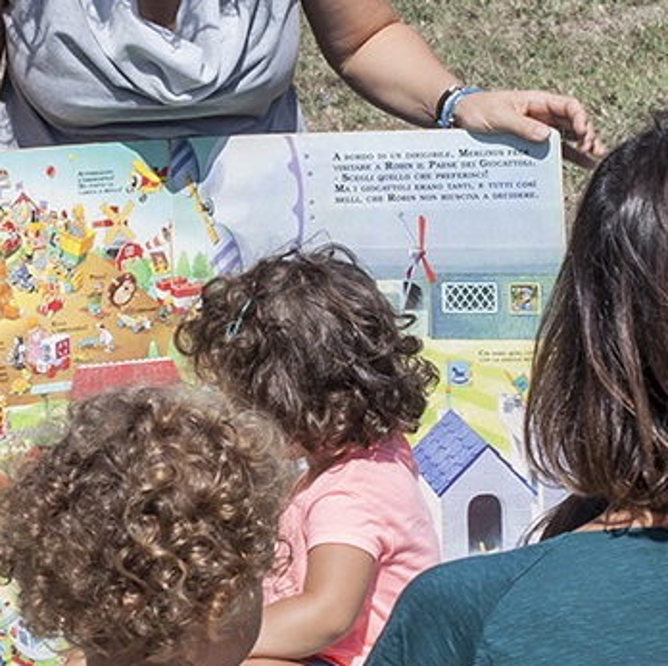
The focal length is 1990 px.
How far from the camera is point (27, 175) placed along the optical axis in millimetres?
3320

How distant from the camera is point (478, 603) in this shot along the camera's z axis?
1653 millimetres

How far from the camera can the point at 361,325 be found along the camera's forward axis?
2986 millimetres

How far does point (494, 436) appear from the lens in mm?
3507

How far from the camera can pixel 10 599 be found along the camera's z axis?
336cm

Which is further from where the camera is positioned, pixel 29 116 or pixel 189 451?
pixel 29 116

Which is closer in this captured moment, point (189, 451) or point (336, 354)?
point (189, 451)

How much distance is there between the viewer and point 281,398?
2916mm

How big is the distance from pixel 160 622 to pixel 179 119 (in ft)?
5.13

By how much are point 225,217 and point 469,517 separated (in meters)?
0.68

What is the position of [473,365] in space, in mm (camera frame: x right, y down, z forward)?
(246, 58, 3515)

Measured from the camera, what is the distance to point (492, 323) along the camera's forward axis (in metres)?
3.49

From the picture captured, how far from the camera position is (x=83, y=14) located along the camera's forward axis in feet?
10.6

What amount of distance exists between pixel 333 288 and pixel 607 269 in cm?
133

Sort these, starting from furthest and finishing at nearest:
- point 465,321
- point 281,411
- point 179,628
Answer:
point 465,321
point 281,411
point 179,628

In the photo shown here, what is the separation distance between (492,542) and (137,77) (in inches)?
39.9

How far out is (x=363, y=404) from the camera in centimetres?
295

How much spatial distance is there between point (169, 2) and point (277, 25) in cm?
18

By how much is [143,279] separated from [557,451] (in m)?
1.75

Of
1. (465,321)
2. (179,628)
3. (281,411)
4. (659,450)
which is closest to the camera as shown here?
(659,450)

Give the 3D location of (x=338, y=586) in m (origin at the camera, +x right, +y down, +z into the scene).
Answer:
(0.01, 0.36, 2.81)

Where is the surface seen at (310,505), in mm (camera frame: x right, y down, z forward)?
(-35, 250, 2884)

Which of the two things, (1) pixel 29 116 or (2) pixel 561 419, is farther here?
(1) pixel 29 116
